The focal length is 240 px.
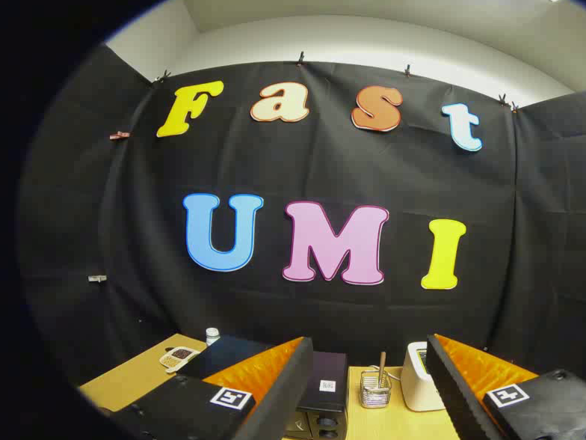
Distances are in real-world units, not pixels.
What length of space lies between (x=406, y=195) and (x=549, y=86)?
141.8 centimetres

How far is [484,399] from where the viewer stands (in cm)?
4.2

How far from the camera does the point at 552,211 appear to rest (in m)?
0.54

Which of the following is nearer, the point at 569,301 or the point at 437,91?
the point at 569,301

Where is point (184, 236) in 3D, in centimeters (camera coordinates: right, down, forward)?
(-45.0, 6.6, 92.7)

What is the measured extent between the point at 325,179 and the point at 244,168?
309mm

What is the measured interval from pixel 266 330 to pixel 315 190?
2.037 feet

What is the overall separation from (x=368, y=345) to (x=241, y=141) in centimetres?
102.0

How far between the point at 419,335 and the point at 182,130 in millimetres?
1411

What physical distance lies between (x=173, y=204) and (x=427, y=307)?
111.4 cm

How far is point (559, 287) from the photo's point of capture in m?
0.45

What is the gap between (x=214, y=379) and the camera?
0.09 meters

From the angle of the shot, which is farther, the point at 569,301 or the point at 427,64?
the point at 427,64

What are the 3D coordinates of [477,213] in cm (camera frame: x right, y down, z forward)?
(70.1, -4.1, 75.3)

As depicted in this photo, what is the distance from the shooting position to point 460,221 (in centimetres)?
76.3

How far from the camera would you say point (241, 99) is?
0.93m

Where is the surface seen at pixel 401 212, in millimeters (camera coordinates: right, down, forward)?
(380, -32, 803)

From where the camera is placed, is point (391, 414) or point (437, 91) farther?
point (437, 91)

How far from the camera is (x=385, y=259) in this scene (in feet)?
2.64

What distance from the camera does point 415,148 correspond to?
80.8cm

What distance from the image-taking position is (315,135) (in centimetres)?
86.7
